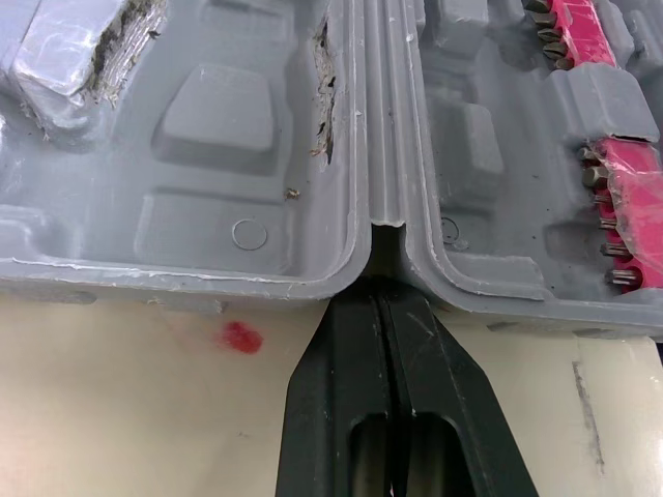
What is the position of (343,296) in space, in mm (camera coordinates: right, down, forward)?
(1, 8, 74)

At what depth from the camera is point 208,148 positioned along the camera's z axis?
0.103m

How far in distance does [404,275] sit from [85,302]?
2.61 inches

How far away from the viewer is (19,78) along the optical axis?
8.8cm

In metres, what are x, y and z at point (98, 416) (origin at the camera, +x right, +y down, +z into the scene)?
(-0.051, 0.035, 0.087)

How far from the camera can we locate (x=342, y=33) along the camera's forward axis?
10.4 cm

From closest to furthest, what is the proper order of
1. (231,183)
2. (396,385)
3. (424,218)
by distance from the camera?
(396,385), (424,218), (231,183)

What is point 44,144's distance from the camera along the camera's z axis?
9.5cm

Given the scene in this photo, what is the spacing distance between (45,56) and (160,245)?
4.9 cm

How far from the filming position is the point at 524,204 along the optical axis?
0.118m

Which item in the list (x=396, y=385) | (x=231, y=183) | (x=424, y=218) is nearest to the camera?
(x=396, y=385)

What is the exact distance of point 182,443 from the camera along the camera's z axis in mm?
88

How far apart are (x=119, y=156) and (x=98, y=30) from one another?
30 mm

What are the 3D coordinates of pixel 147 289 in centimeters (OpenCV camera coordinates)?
(-3.2, 0.7, 7.0)

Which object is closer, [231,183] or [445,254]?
[445,254]

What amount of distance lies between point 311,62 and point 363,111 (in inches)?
1.65

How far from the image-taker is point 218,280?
71 millimetres

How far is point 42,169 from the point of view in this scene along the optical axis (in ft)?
0.304

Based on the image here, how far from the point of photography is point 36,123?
95 millimetres

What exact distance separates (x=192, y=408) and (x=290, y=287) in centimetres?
4.1

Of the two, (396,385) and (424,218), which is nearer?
(396,385)

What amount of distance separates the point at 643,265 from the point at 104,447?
0.132m

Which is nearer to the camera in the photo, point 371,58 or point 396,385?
point 396,385
